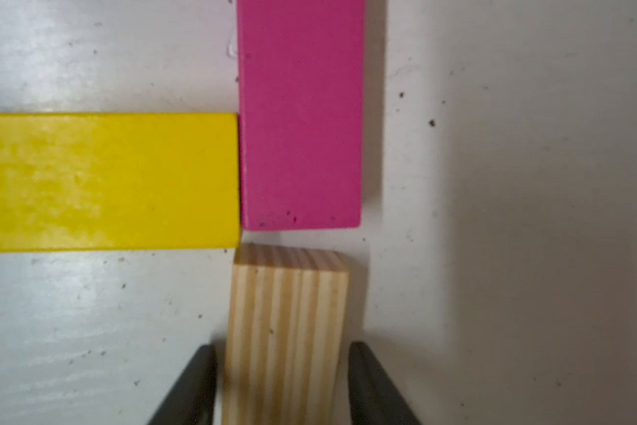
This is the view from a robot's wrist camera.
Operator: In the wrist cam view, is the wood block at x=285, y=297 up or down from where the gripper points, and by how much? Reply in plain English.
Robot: Viewed through the wrist-mounted camera, the wood block at x=285, y=297 is displaced vertically from the gripper's boresight by 0.023 m up.
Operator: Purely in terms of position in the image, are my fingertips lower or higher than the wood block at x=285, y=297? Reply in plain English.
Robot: The fingertips are lower in the image.
